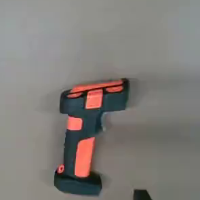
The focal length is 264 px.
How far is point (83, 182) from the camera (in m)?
0.42
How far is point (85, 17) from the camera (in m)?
0.39
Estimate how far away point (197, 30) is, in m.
0.39
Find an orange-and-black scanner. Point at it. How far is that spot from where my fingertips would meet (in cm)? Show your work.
Where the fingertips would meet: pixel (58, 193), depth ~ 15.6 cm
Orange-and-black scanner: pixel (86, 134), depth ~ 39.1 cm
Ahead = object depth - fingertip depth = 39.1 - 15.6 = 23.5 cm
Right of the fingertips ~ 3.0 cm
Down from the fingertips ~ -1.2 cm
Distance = sqrt(ahead**2 + right**2 + down**2) = sqrt(23.5**2 + 3.0**2 + (-1.2)**2) = 23.7 cm
